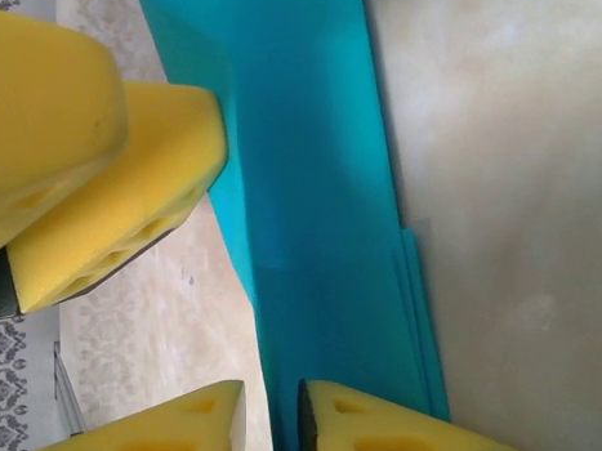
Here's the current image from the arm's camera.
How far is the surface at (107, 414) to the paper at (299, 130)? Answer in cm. 31.3 cm
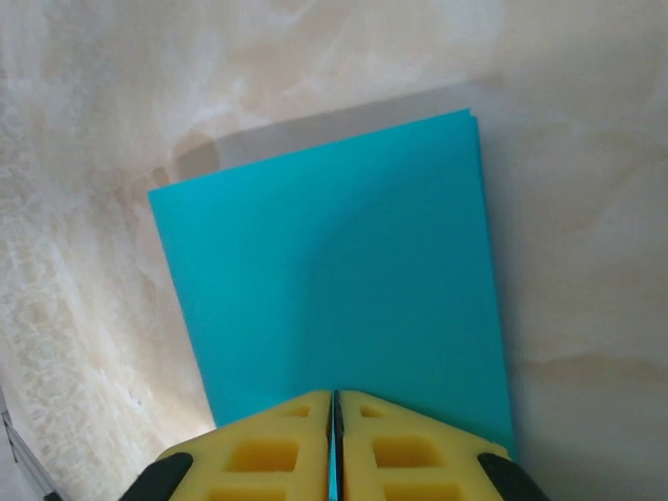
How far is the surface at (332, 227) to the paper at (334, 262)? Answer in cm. 0.8 cm
